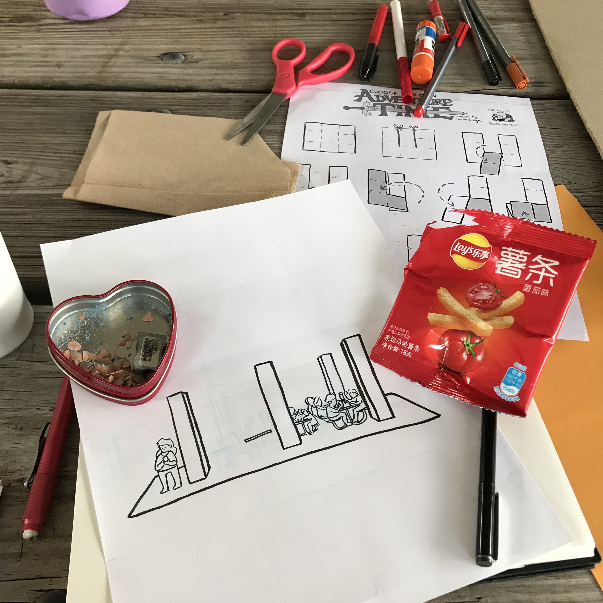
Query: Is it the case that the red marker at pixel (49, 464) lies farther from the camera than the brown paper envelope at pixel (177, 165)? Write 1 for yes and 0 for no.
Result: 0
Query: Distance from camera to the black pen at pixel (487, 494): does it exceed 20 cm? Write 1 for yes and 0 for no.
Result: 1
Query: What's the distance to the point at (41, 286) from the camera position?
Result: About 52.7 cm
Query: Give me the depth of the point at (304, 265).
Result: About 53.0 cm
